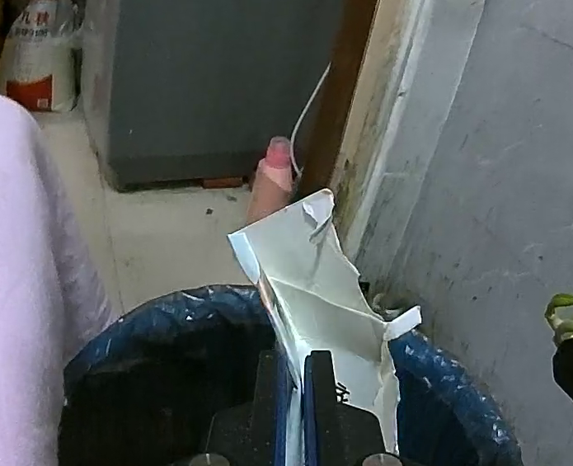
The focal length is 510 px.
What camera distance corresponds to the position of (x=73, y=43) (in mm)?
1282

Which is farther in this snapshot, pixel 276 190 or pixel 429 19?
pixel 276 190

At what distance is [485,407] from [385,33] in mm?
560

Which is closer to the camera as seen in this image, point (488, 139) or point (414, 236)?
point (488, 139)

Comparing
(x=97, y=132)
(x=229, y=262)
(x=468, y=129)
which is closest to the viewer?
(x=468, y=129)

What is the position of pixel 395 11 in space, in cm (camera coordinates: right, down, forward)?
(15.2, -31.1, 65.1)

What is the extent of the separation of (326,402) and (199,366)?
241 millimetres

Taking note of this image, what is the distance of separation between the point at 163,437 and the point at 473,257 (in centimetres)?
54.9

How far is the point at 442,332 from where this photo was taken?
2.614ft

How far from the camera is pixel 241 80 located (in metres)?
1.007

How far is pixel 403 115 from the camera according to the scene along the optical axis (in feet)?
2.416

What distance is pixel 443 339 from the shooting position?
0.793 meters

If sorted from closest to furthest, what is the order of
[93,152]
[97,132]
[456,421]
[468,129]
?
[456,421]
[468,129]
[97,132]
[93,152]

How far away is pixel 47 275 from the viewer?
0.159 m

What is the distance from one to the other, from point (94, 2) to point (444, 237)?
922 mm

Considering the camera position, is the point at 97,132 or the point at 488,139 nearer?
the point at 488,139

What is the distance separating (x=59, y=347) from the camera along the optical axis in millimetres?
144

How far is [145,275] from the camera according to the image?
2.861ft

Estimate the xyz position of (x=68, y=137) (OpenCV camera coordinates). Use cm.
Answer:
(-57.4, -25.2, 122.8)

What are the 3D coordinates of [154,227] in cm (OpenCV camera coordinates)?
(-26.3, -1.2, 98.8)

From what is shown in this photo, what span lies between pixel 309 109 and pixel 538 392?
0.724 m

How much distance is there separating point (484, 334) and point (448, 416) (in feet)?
1.523

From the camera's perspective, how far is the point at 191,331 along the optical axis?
0.302 metres
